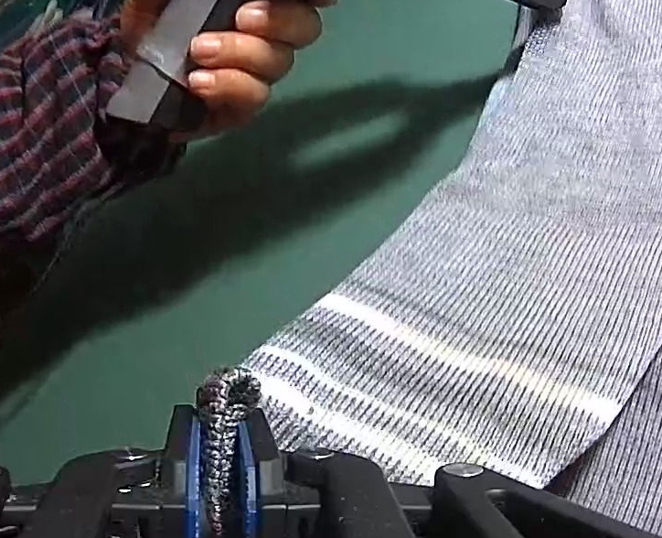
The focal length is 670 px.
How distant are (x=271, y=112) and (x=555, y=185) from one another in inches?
9.75

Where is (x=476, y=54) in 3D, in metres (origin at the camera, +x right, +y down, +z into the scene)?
(0.093, -0.130, 0.400)

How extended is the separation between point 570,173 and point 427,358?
0.344 feet

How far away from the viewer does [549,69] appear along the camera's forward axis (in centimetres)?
33.1

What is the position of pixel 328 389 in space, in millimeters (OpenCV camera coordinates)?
(0, 48, 273)

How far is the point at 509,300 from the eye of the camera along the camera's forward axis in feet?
0.879

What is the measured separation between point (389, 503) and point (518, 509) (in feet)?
0.058

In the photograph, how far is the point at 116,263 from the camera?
0.466 metres

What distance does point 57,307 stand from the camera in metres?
0.474

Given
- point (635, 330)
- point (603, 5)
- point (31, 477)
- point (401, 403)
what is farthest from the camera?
point (31, 477)

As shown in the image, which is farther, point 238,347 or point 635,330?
point 238,347

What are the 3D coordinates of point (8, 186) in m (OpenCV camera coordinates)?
(-0.167, -0.043, 0.327)

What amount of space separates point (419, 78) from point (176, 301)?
0.673ft

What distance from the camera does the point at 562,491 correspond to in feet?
0.710

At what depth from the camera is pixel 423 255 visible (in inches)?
11.62

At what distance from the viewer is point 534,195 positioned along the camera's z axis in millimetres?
290

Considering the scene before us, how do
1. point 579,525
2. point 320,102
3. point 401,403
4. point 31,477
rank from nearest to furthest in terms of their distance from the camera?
point 579,525, point 401,403, point 31,477, point 320,102

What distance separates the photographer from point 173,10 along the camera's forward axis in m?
0.286

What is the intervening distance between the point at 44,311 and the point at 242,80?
0.918 feet

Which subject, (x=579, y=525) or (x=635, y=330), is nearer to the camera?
(x=579, y=525)

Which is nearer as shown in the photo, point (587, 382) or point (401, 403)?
point (587, 382)

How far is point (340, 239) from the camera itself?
370 mm

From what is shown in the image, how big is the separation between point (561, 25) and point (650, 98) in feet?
0.260
